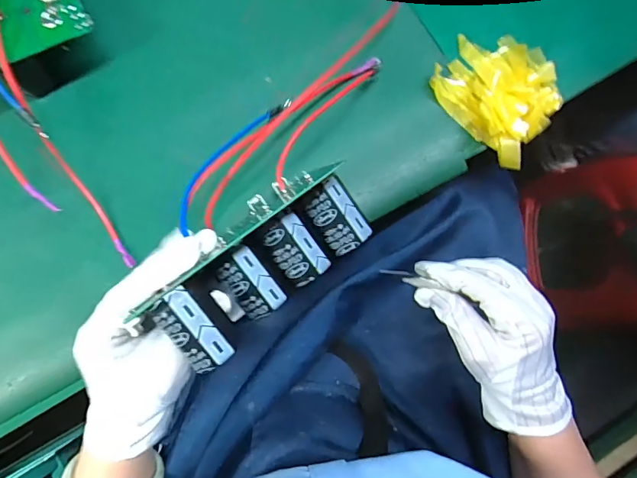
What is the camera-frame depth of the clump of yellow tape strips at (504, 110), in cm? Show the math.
Edge pixels: (457, 37), (548, 126)
Actual size parallel to the image plane ~ 11.0 cm
Apparent size = sqrt((548 - 457)**2 + (126 - 37)**2) = 127 px
Focal length ~ 430 px
Depth = focal length * actual size / apparent size = 430 * 11.0 / 127 = 37.2 cm
